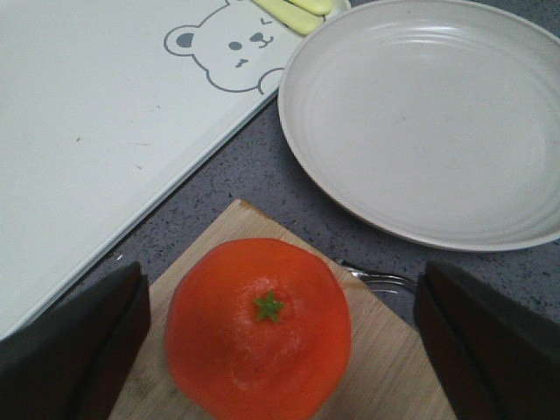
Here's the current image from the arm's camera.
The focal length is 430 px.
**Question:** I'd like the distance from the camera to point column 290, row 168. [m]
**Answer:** 0.264 meters

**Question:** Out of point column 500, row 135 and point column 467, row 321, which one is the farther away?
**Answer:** Point column 500, row 135

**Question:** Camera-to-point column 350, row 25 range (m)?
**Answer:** 0.301 meters

